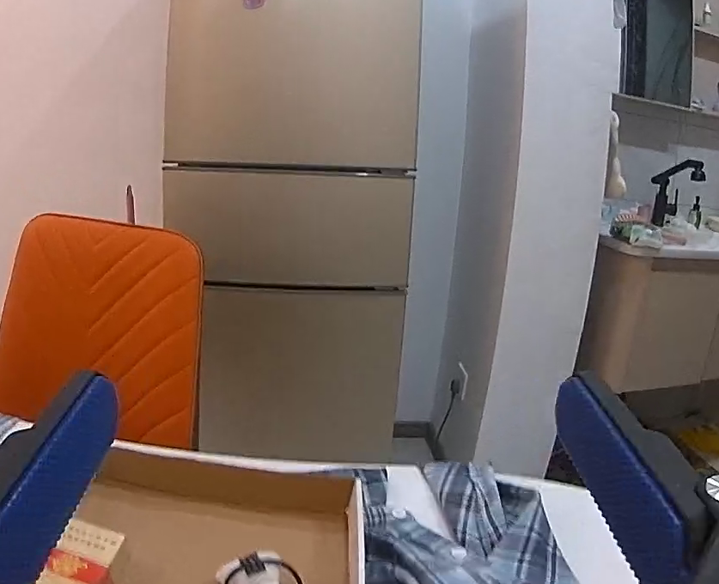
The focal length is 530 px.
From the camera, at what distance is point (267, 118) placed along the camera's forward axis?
3.223 feet

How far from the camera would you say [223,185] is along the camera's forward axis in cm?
101.7

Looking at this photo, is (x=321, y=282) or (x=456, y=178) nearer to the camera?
(x=321, y=282)

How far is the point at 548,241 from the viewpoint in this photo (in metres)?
1.185

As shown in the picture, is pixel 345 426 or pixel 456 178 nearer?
pixel 345 426

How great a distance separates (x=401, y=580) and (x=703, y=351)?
1395 mm

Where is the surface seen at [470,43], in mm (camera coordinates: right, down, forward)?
(344, -741, 1445)

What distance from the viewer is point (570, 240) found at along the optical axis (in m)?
1.188

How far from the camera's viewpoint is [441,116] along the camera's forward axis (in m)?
1.511

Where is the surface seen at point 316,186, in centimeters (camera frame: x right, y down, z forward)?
(-8.5, -20.8, 103.2)

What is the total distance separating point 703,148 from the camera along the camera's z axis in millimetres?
1579

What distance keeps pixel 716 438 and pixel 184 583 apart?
210.1 cm

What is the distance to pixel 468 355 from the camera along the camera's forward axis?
146.5 centimetres

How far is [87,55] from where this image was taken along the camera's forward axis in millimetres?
1347

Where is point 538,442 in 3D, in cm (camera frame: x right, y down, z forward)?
(49.1, 42.6, 136.4)

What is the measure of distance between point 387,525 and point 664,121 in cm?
170.8

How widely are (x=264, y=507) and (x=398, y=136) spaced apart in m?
0.791

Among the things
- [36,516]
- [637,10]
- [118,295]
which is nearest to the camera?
[36,516]

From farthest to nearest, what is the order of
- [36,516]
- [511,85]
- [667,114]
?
[667,114], [511,85], [36,516]

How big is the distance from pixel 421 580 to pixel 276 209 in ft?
2.721

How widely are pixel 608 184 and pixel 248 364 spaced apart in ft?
3.117

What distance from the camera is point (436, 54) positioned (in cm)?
145.1

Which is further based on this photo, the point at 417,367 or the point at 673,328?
the point at 417,367
